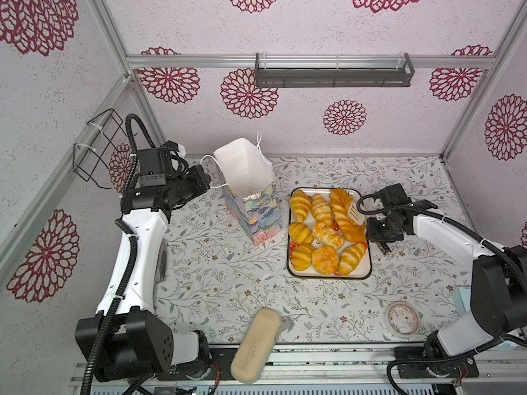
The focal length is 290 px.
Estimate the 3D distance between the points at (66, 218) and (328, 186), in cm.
81.5
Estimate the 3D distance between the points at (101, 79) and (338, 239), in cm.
86.5
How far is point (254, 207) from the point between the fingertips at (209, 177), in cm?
14.6
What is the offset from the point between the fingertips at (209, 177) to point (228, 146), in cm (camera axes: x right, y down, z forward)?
3.0, -9.8, 10.7
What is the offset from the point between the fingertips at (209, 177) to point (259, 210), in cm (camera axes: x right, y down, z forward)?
13.1, 9.5, 5.3
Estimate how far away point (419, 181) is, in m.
1.156
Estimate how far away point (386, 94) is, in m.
1.073
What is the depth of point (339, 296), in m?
0.877
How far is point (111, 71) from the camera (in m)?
0.912
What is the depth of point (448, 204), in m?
1.094
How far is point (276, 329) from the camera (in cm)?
78.4
